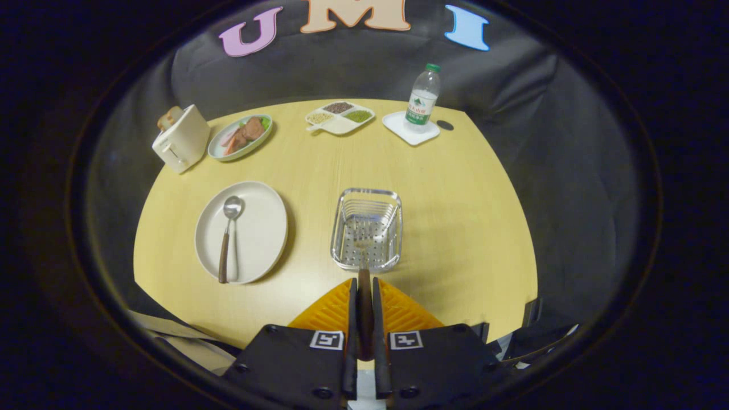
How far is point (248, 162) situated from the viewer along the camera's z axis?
378 mm

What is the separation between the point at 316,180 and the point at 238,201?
17.0cm

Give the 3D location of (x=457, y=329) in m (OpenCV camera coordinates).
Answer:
(0.041, 0.062, 0.062)

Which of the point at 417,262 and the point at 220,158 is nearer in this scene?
the point at 417,262

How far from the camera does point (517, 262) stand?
27.8 centimetres

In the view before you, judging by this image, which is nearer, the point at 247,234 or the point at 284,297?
the point at 284,297

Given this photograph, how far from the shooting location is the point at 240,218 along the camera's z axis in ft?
0.986

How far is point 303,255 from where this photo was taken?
28.6 centimetres

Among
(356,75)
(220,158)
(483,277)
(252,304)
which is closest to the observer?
(252,304)

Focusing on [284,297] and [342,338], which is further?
[284,297]

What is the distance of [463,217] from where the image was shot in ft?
1.060

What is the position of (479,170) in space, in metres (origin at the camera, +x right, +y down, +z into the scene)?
(0.264, -0.114, 0.378)

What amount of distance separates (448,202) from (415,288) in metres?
0.193

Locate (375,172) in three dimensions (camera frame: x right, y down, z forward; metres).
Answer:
(0.014, -0.091, 0.364)

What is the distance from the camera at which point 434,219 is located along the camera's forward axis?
0.320m

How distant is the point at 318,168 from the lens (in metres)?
0.367

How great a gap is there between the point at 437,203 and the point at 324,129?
1.083ft

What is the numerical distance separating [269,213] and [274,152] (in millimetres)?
193

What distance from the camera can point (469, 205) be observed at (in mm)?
334

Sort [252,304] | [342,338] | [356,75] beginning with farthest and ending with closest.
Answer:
[356,75] > [252,304] > [342,338]

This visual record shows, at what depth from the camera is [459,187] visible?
0.354 metres

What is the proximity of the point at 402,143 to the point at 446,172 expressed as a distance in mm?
129

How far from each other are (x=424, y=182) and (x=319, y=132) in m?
0.297
